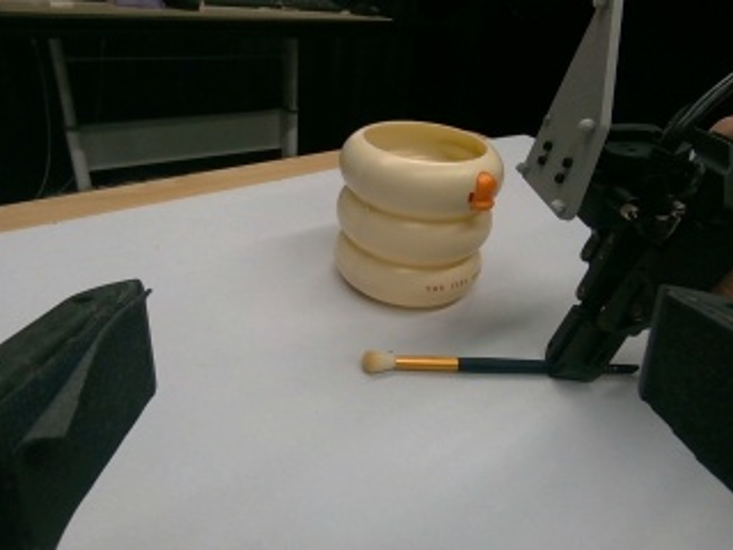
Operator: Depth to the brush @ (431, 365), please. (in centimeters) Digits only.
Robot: 27.8
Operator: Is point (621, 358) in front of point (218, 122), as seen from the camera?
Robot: yes
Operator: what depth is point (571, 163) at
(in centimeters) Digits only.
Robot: 21.4
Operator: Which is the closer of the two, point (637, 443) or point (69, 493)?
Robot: point (69, 493)
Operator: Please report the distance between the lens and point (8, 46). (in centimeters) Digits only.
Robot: 129.4
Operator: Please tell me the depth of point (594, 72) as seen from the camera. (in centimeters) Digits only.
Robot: 20.1
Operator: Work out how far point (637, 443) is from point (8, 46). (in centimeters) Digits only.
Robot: 167.1
